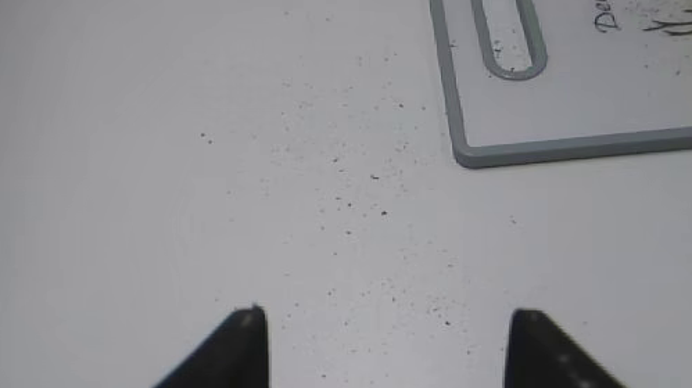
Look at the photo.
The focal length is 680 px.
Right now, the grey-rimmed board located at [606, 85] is 34.1 cm from the gripper tips.
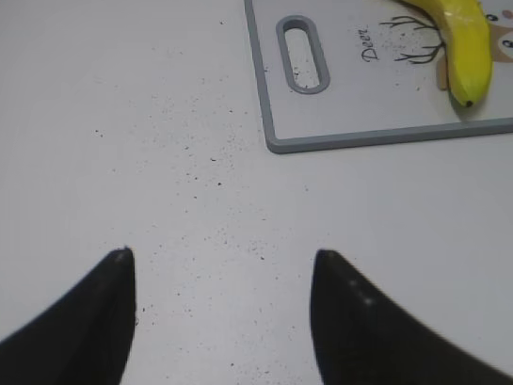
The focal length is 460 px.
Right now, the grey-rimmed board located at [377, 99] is 34.2 cm from the gripper tips.
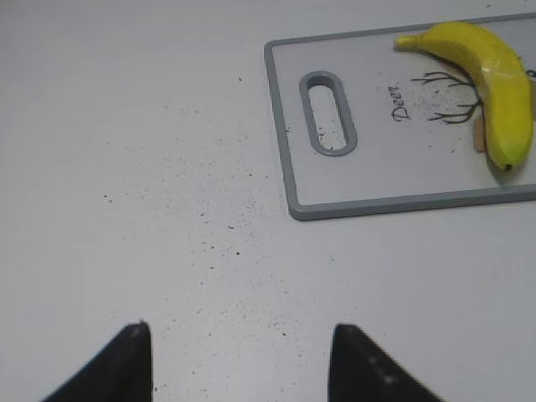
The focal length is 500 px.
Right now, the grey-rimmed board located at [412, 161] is 34.2 cm from the gripper tips.
